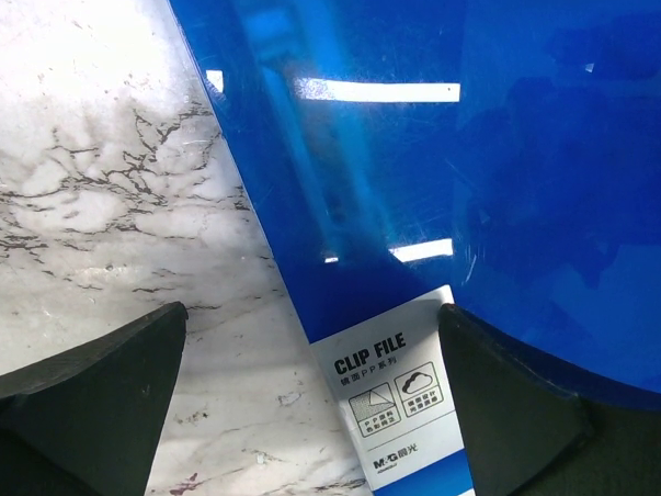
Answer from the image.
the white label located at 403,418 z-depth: 0.157 metres
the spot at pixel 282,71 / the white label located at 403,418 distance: 0.126 metres
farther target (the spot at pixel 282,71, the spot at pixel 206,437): the spot at pixel 206,437
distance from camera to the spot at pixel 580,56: 0.149 metres
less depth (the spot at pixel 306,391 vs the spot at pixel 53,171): the spot at pixel 53,171
